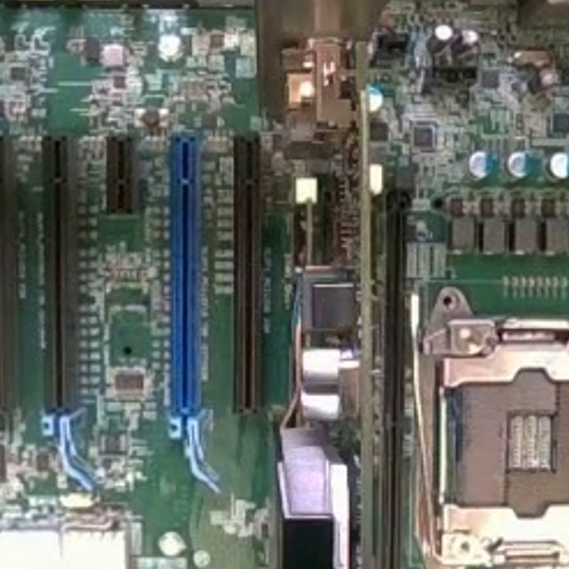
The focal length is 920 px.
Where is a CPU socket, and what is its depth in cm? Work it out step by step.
Pixel: (528, 403)
Edge pixels: (529, 318), (529, 565)
Span in the image = 565 - 318 = 247 px
Physical span ≈ 8.4 cm
Distance from the camera = focal length · physical span / span in the image = 920 · 8.4 / 247 = 31.3 cm
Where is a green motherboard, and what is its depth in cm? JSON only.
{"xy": [10, 452], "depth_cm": 30.5}
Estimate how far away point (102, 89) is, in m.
0.30
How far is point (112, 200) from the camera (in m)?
0.29
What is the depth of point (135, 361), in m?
0.30
